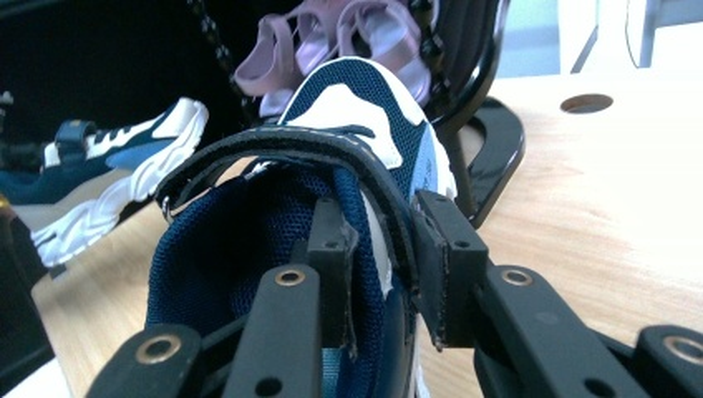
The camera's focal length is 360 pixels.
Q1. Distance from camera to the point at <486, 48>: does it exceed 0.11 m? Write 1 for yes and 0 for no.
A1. 1

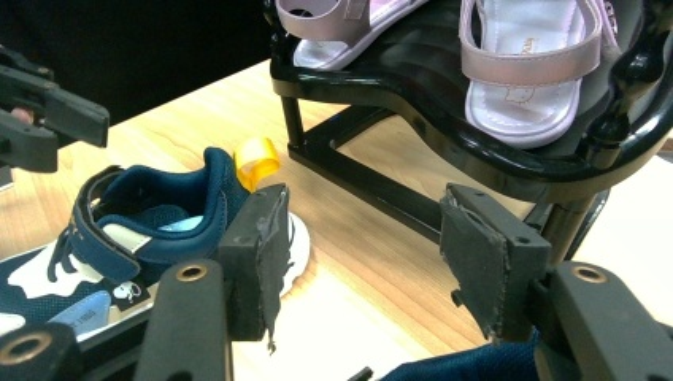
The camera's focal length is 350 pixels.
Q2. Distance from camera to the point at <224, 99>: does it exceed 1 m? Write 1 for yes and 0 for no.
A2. 0

